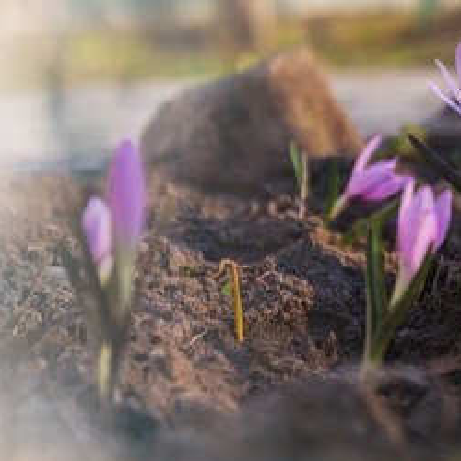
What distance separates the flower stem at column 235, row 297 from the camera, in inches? 21.6 inches
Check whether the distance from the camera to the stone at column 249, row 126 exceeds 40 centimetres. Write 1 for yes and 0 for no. 1
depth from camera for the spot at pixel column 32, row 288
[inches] 22.4 inches
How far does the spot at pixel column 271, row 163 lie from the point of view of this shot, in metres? 0.849 metres
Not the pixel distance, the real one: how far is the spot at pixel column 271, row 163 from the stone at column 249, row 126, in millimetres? 20 millimetres
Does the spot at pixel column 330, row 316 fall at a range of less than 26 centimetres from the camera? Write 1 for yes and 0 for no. 0
